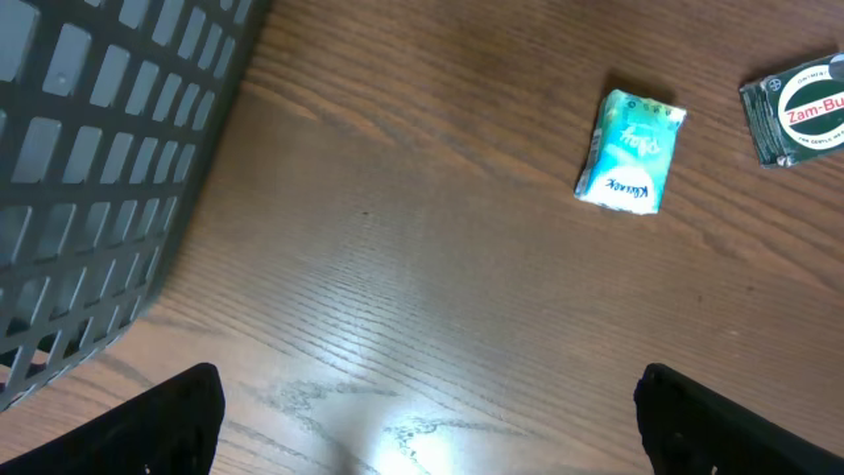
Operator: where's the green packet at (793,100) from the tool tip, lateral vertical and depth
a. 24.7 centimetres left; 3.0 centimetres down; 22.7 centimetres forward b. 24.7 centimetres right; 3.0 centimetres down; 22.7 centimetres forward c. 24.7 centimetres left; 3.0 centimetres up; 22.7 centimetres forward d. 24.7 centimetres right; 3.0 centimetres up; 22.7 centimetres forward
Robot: d
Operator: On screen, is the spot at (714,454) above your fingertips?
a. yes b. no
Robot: b
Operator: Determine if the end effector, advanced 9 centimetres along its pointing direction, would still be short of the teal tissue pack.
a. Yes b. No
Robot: a
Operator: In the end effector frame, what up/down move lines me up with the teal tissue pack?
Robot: 0.8 centimetres up.
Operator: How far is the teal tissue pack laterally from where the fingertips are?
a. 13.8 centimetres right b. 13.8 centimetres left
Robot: a
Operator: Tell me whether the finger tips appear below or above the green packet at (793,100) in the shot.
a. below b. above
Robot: a
